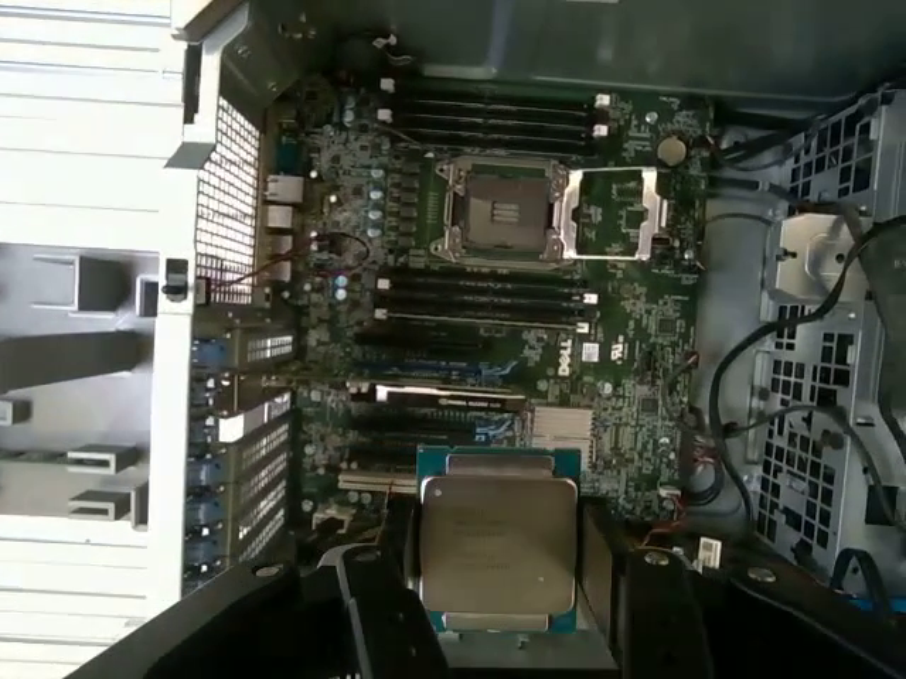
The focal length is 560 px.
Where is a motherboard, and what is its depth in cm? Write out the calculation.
Position in the image: (491, 289)
Endpoints: (286, 301), (695, 309)
Size in the image = sqrt((695 - 286)**2 + (309 - 301)**2) = 409 px
Physical size ~ 29.3 cm
Depth = focal length * physical size / size in the image = 560 * 29.3 / 409 = 40.1 cm
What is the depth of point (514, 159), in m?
0.393
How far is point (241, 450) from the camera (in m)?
0.309
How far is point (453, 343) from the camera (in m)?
0.398
